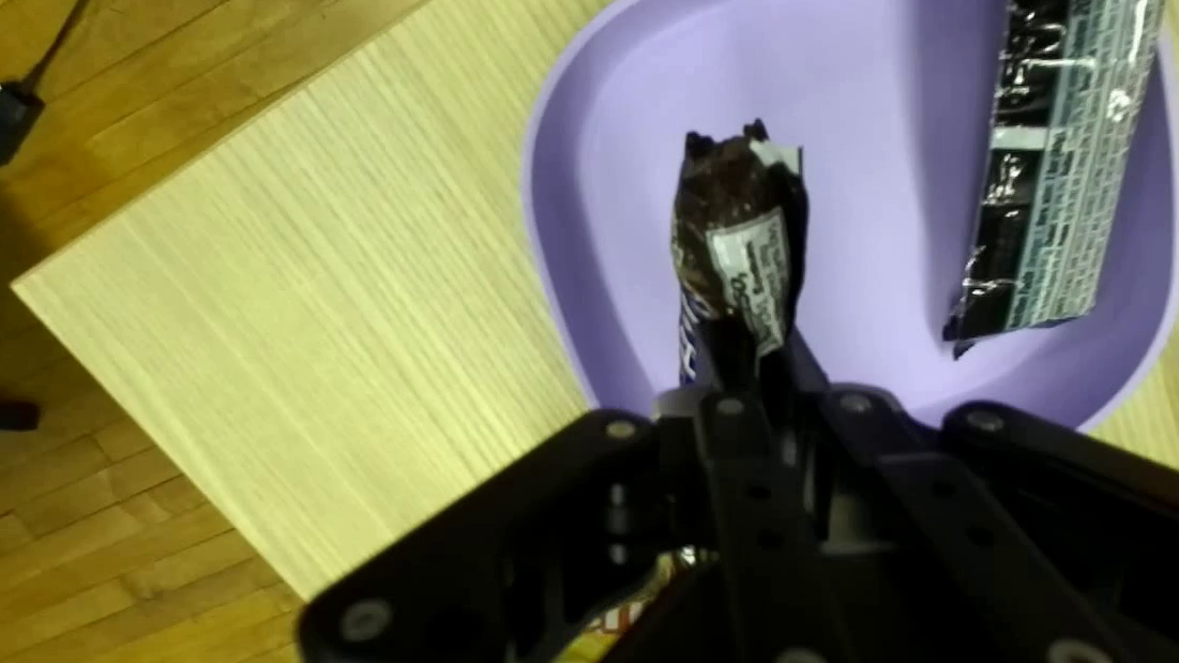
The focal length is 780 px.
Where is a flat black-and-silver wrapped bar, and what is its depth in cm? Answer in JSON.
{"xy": [1071, 146], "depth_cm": 20.8}
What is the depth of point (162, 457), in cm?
117.1
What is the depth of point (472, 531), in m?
0.097
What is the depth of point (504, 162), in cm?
25.6
